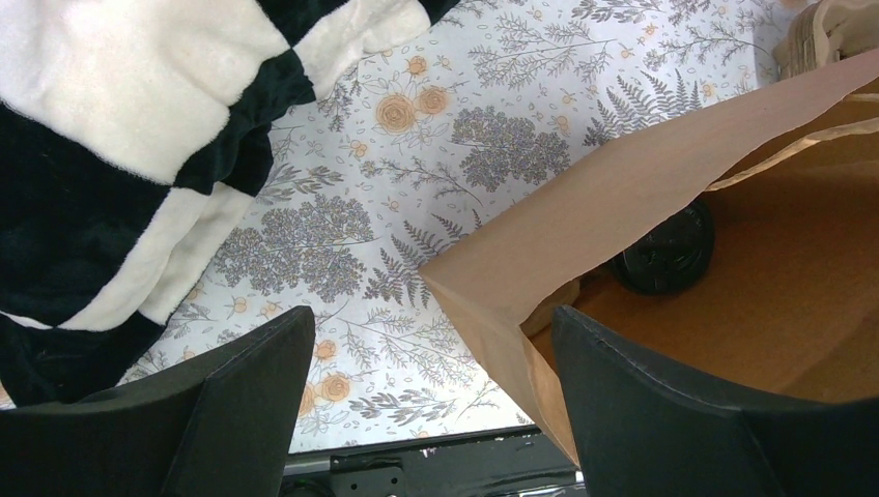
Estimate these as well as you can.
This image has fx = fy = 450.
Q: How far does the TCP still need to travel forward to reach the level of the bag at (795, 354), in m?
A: 0.026 meters.
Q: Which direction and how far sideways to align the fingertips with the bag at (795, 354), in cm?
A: Right: 18.6 centimeters.
